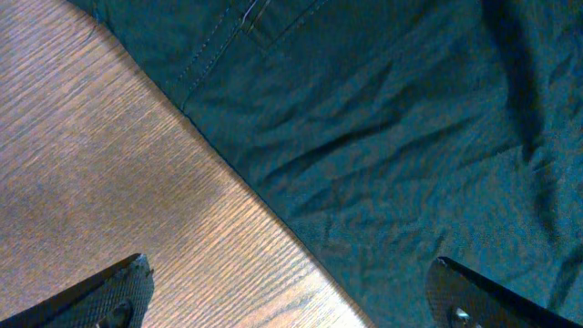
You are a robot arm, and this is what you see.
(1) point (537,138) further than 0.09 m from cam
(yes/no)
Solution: yes
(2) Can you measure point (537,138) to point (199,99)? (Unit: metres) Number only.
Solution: 0.251
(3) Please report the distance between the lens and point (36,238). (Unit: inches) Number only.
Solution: 6.5
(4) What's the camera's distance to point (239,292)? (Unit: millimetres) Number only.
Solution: 179
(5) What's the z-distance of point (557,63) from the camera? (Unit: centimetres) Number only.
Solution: 23.2
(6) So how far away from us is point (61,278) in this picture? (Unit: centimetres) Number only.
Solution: 16.5
